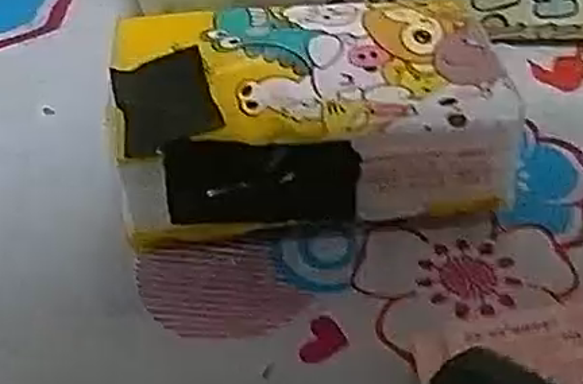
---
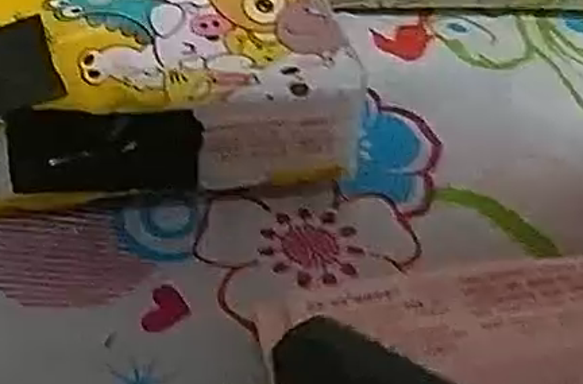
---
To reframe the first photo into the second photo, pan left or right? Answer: right
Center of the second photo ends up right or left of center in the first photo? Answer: right
